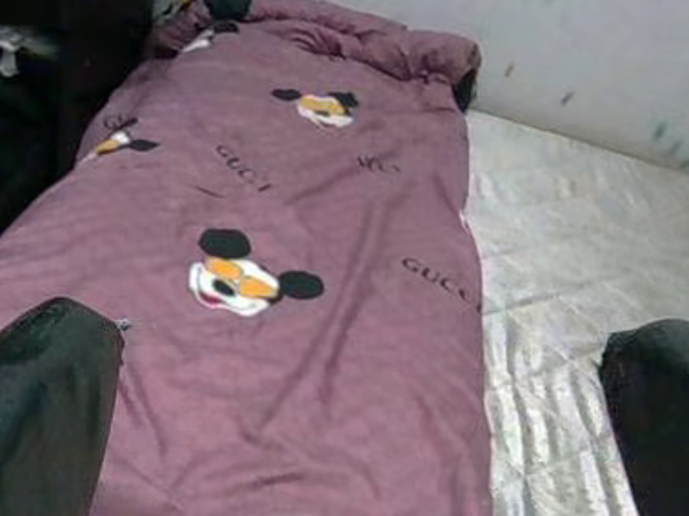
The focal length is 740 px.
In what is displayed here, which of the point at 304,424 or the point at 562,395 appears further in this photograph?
the point at 562,395

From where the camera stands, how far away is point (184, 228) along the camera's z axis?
79.8 cm

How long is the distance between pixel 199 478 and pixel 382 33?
1.000m

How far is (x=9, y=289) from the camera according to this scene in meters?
0.646

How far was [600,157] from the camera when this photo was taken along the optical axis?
4.640 ft

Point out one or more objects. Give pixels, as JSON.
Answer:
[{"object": "white wall", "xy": [666, 6]}]

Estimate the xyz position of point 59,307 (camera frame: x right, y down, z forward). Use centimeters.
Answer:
(-3.4, 0.6, 8.7)

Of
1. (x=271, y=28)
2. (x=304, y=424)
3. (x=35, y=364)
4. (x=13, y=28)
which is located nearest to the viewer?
(x=35, y=364)

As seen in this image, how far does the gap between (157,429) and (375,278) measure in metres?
0.322

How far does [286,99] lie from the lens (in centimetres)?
114.9

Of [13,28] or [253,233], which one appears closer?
[253,233]

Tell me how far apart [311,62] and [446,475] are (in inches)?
34.46

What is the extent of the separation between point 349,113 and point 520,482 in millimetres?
682

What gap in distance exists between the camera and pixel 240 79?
116.8 centimetres

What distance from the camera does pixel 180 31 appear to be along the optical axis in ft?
4.460

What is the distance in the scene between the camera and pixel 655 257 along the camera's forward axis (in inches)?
43.87

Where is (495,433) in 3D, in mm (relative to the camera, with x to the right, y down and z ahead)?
(140, 165, 694)

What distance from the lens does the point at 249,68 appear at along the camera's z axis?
47.83 inches
